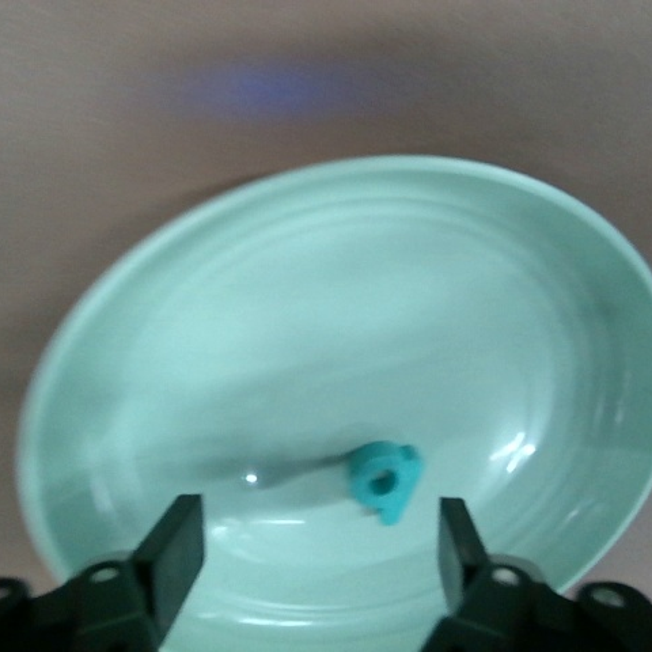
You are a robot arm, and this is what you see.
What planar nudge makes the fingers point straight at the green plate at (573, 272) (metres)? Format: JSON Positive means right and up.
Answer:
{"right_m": 0.073, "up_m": 0.077}
